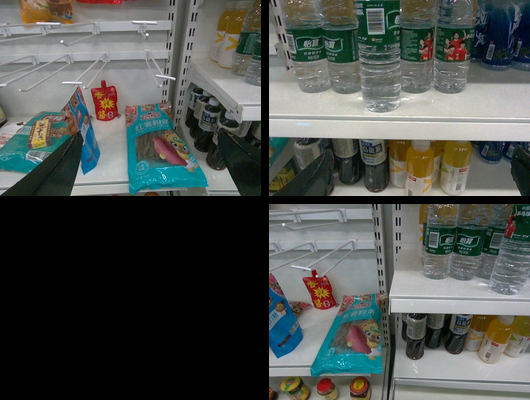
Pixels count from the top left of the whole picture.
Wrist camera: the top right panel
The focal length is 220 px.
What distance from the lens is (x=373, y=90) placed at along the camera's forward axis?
12.89 inches

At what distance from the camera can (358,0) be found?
0.899ft

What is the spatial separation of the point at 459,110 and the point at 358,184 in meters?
0.38

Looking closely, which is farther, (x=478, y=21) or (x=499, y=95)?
(x=478, y=21)

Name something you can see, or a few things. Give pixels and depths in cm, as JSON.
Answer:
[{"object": "shelf", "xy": [397, 104], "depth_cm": 35.2}]

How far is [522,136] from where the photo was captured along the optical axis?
327mm

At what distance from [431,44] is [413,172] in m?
0.28

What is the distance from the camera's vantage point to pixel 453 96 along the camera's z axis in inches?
15.53

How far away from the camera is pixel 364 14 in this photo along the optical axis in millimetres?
273

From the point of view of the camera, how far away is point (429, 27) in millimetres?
353

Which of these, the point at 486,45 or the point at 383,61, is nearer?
the point at 383,61

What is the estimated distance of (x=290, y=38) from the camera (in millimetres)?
363

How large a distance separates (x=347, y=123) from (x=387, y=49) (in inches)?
5.03

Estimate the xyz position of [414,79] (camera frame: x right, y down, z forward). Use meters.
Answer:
(0.027, -0.034, 0.395)

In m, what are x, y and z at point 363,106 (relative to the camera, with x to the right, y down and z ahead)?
(-0.061, 0.014, 0.365)

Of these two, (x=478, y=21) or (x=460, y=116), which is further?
(x=478, y=21)

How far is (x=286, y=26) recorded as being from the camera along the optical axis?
14.07 inches

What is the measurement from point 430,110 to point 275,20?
0.55 meters
